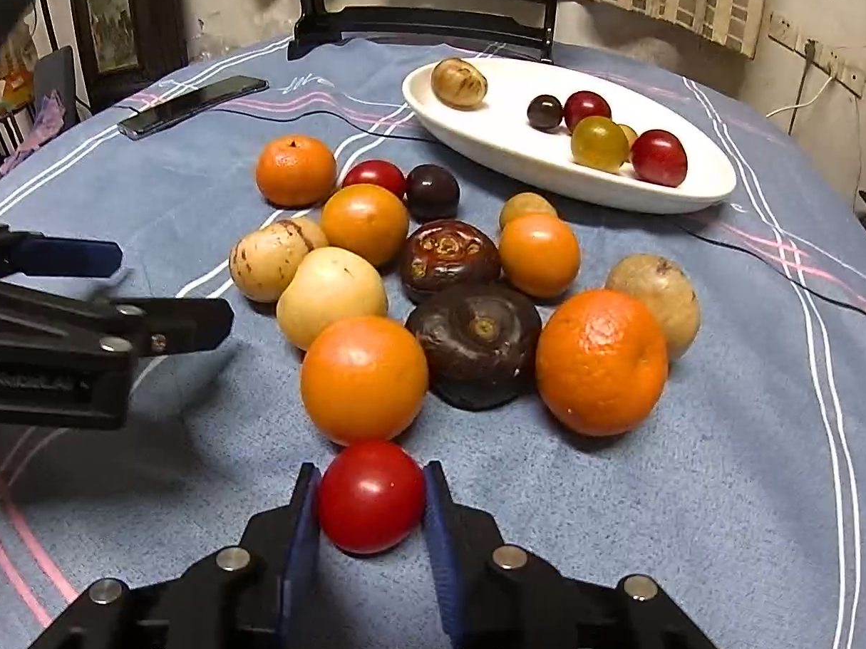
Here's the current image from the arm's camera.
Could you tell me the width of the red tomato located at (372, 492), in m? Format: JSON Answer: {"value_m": 0.03}
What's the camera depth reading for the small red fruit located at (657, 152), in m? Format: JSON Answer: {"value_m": 0.21}
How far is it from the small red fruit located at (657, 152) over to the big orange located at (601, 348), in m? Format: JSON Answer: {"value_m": 0.20}
